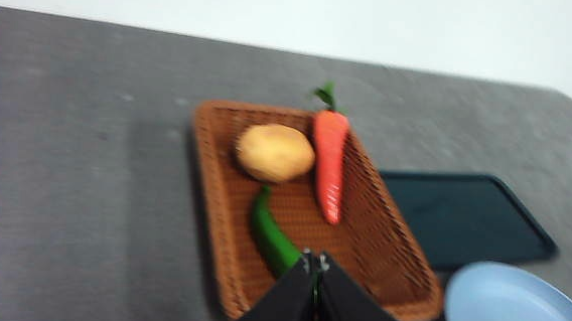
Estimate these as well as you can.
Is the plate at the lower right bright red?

No, the plate is light blue.

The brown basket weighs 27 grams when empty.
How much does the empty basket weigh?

27 grams

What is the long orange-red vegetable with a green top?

Carrot

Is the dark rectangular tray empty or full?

The dark tray looks empty.

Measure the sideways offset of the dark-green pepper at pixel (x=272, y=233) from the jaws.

left: 1.6 inches

